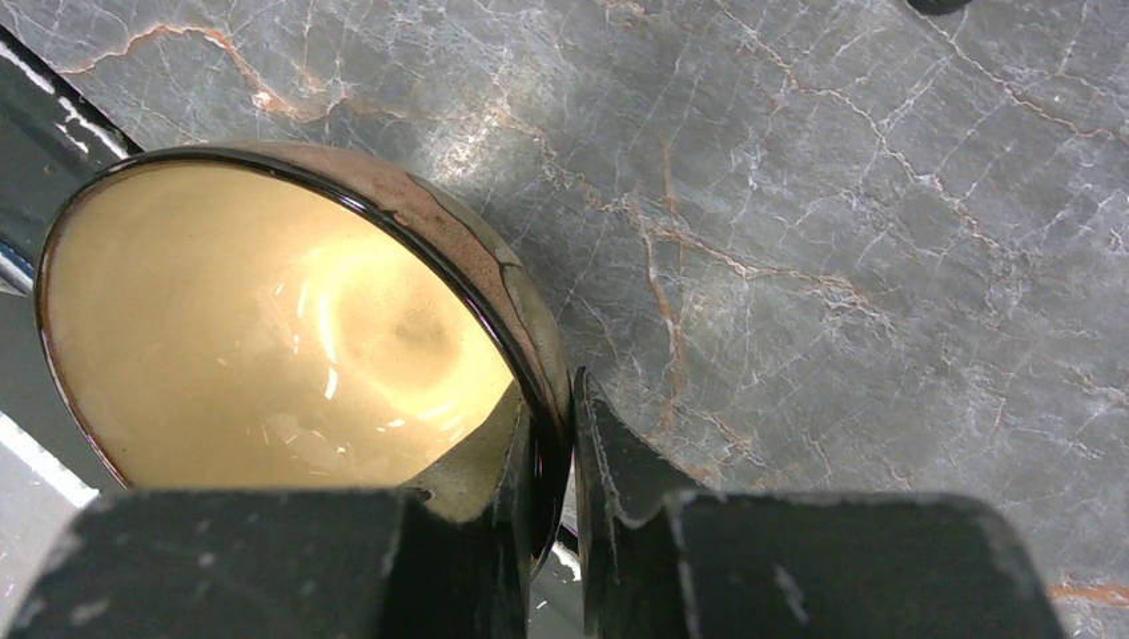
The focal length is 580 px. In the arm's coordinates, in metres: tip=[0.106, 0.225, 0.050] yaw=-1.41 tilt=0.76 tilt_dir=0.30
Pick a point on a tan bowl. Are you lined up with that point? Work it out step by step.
Tan bowl: at (300, 329)
Going straight down, the gripper lands at: (574, 353)
Offset right in the image ≈ -0.080 m
Offset up in the image ≈ 0.011 m
Image right, in the arm's axes = (cos(yaw), sin(yaw)) = (cos(-1.41), sin(-1.41)) = (0.160, -0.987)
Image up, in the arm's axes = (-sin(yaw), cos(yaw)) = (0.987, 0.160)
Move = offset right · image right + offset up · image up = -0.080 · (0.160, -0.987) + 0.011 · (0.987, 0.160) = (-0.002, 0.081) m
Goal = tip + move = (0.106, 0.225) + (-0.002, 0.081) = (0.104, 0.306) m
Distance to move = √((-0.002)² + 0.081²) = 0.081 m
Lined up (within 0.02 m)? 0.081 ≥ 0.02, so no
